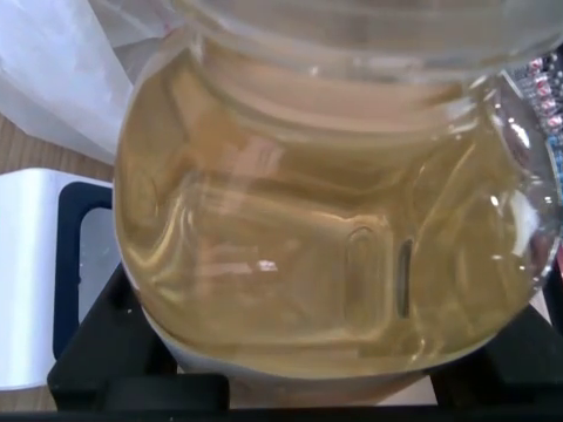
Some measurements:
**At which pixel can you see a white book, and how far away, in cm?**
White book not visible.

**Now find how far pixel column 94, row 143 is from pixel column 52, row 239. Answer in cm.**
6.4

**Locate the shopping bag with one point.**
column 35, row 70

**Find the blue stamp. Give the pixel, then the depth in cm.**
Not found.

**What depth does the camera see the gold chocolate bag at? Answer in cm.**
Not in view.

